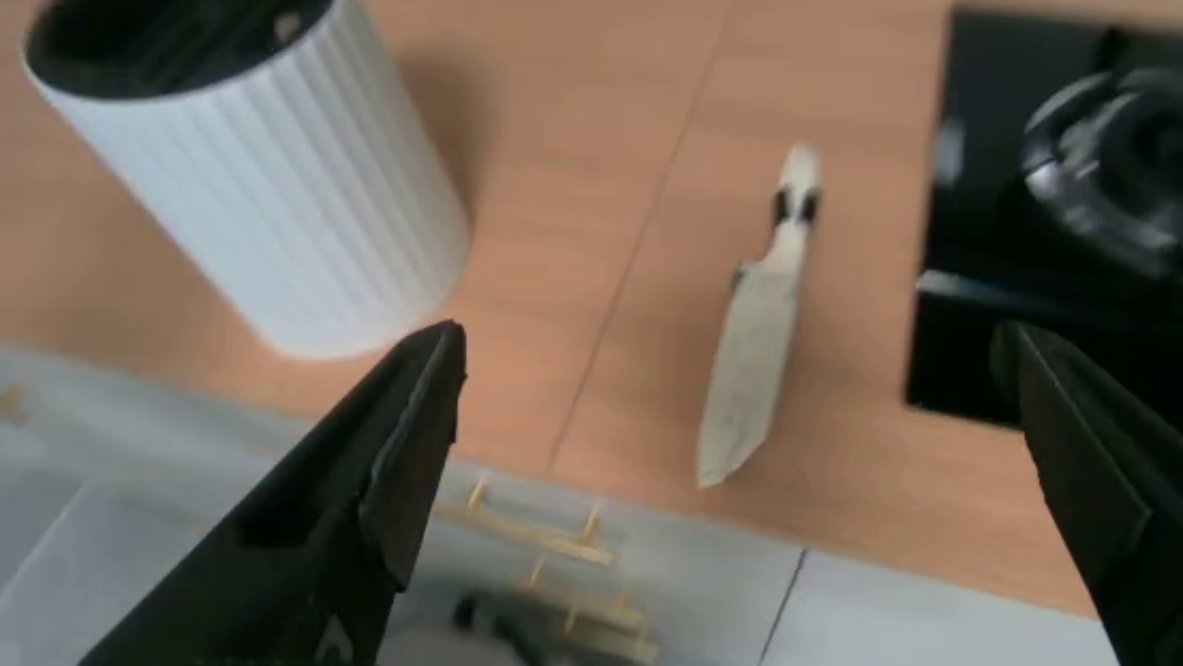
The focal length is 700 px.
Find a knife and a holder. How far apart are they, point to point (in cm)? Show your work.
Knife: at (762, 345), depth: about 43.1 cm
Holder: at (244, 153), depth: about 31.5 cm
Gap in the image plane: about 26.2 cm
Depth gap = 43.1 - 31.5 = 11.6 cm
Distance = sqrt(gap in the image plane^2 + depth gap^2) = sqrt(26.2^2 + 11.6^2) = 28.7 cm
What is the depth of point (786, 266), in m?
0.46
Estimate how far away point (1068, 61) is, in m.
0.56
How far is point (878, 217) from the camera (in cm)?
49.2
